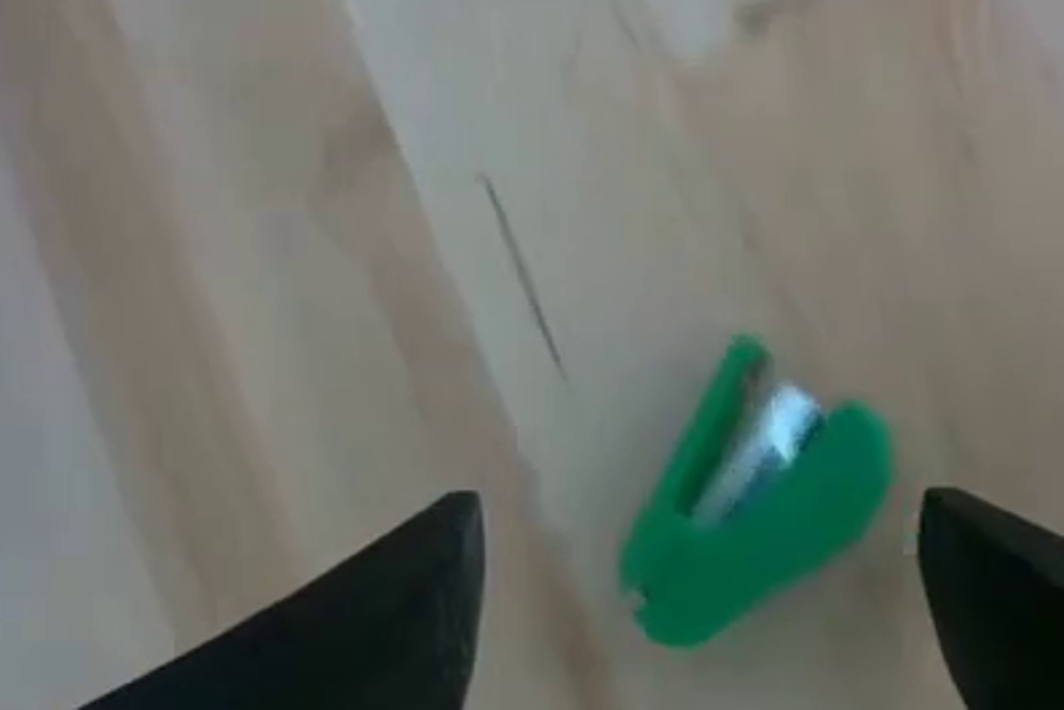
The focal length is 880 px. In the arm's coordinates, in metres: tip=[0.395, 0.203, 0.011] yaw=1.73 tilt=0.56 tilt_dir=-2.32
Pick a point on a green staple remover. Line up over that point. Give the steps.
Green staple remover: at (757, 491)
Where the gripper would land: (724, 542)
Error right in the picture ≈ 0.004 m
Error up in the picture ≈ 0.005 m
Picture right, in the arm's axes = (cos(yaw), sin(yaw)) = (cos(1.73), sin(1.73)) = (-0.159, 0.987)
Picture up, in the arm's axes = (-sin(yaw), cos(yaw)) = (-0.987, -0.159)
Move = error right × picture right + error up × picture up = 0.004 × (-0.159, 0.987) + 0.005 × (-0.987, -0.159) = (-0.006, 0.003) m
New position = tip + move = (0.395, 0.203) + (-0.006, 0.003) = (0.389, 0.206) m
Length of the move = √((-0.006)² + 0.003²) = 0.007 m
Already lined up (within 0.02 m)? 0.007 < 0.02, so yes
